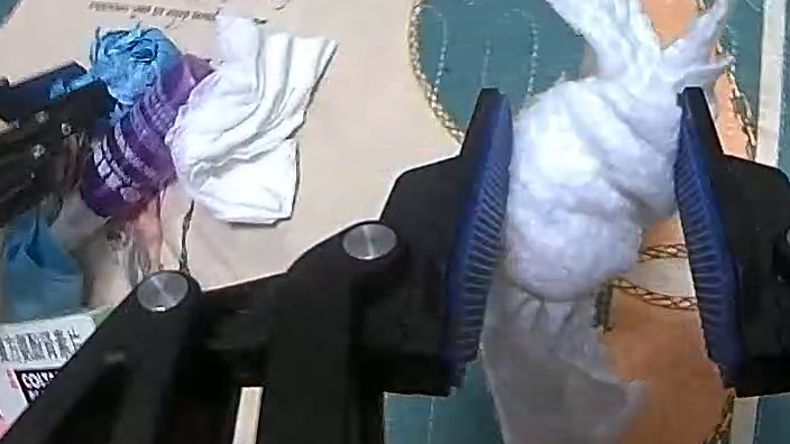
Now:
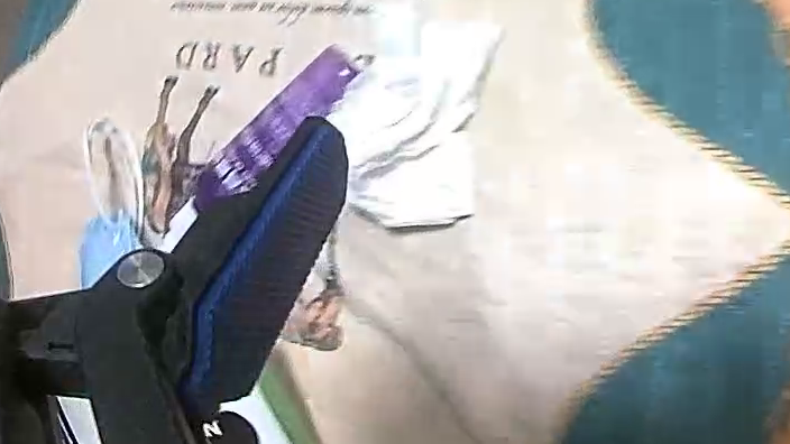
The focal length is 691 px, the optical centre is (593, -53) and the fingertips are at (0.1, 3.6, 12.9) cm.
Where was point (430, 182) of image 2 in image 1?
[257, 184]
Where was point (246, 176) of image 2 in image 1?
[114, 166]
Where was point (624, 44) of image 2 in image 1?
[442, 63]
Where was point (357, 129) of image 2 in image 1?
[197, 132]
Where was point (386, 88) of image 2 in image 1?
[223, 95]
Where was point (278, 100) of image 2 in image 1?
[140, 100]
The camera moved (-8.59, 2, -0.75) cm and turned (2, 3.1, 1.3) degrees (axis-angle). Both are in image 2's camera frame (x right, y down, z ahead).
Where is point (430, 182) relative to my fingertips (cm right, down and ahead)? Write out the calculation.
Match in image 1: (257, 184)
Lens distortion: too large to triangulate
Depth ~ 24.7 cm
Right of the camera ~ -6.2 cm
Down from the camera ~ 8.9 cm
From the fingertips = (right, down, depth) - fingertips = (-6.2, 8.9, 24.7) - (0.1, 3.6, 12.9) = (-6.3, 5.3, 11.8) cm
Would the fingertips close on that exact spot? no
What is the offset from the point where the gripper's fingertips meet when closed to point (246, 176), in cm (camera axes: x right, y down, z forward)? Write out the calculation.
Match in image 1: (114, 166)
Lens distortion: too large to triangulate
Depth ~ 22.9 cm
Right of the camera ~ -13.2 cm
Down from the camera ~ 8.7 cm
From the fingertips = (right, down, depth) - fingertips = (-13.2, 8.7, 22.9) - (0.1, 3.6, 12.9) = (-13.3, 5.1, 10.0) cm
Would the fingertips close on that exact spot? no
